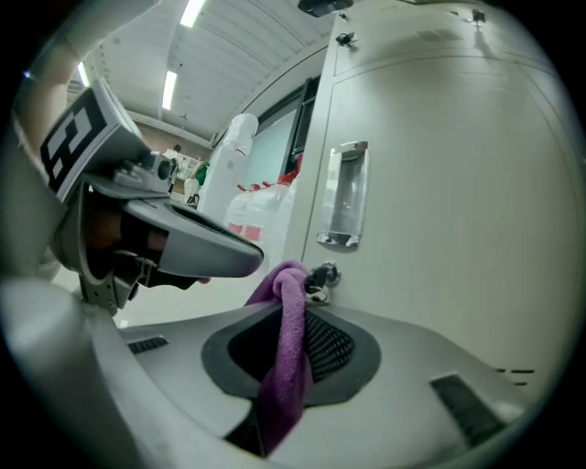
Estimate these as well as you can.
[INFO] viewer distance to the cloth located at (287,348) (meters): 0.08
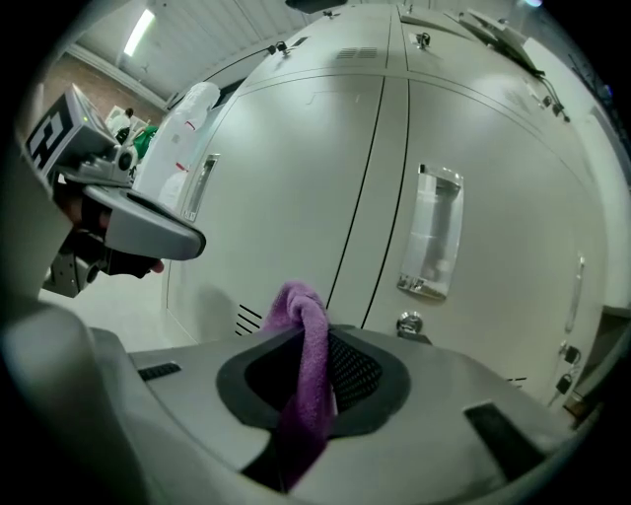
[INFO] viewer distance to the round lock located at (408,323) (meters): 0.10
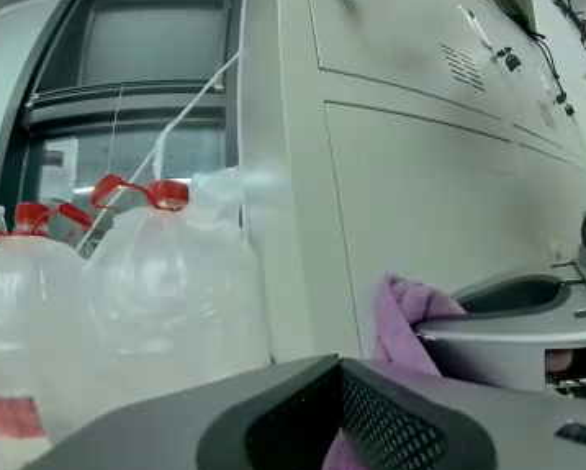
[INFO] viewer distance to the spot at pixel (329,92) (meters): 0.17
